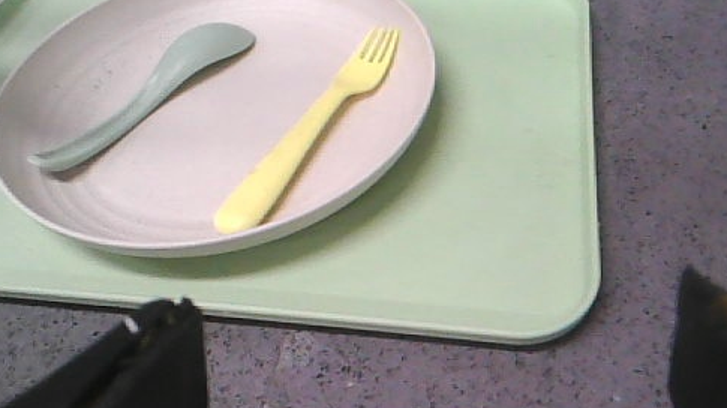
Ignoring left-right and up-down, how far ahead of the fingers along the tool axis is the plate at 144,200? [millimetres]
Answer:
Around 232 mm forward.
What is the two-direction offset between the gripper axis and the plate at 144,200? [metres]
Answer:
It's 0.139 m left and 0.082 m down in the gripper's frame.
